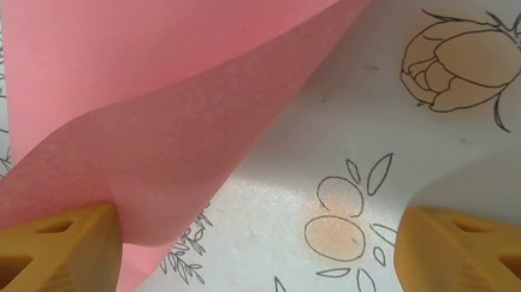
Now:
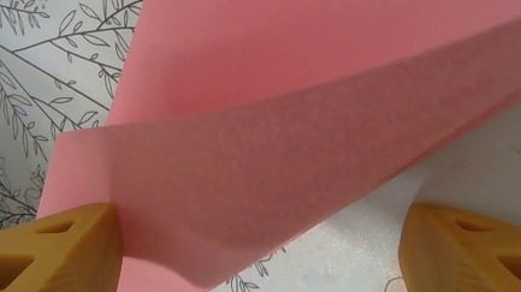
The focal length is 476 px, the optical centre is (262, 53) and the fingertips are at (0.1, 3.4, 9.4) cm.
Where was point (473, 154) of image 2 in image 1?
[332, 83]
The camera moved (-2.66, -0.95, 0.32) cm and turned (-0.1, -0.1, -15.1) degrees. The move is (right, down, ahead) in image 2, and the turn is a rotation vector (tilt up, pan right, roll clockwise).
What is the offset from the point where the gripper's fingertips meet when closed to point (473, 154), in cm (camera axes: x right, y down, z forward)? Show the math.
Match in image 1: (332, 83)
Lens distortion: small
Without the rotation = (332, 83) rotated by (0.1, 0.1, 15.1) degrees = (323, 99)
Shift in x = 323 - 473 = -150 px
Pixels from centre = 323 - 262 = 61 px
Depth = (focal length * move right - pixels from centre * move ahead) / shift = (476 * (-2.66) - 61 * 0.32) / (-150) = (-1266.16 - 19.52) / (-150) = -1285.68 / (-150) = 8.6 cm
Right of the camera = (x - centre x) * depth / focal length = (473 - 262) * 8.6 / 476 = 3.8 cm
Down from the camera = (y - centre y) * depth / focal length = (154 - 53) * 8.6 / 476 = 1.8 cm
From the fingertips = (right, down, depth) - fingertips = (3.8, 1.8, 8.6) - (0.1, 3.4, 9.4) = (3.7, -1.6, -0.8) cm
Would the fingertips close on that exact spot? maybe
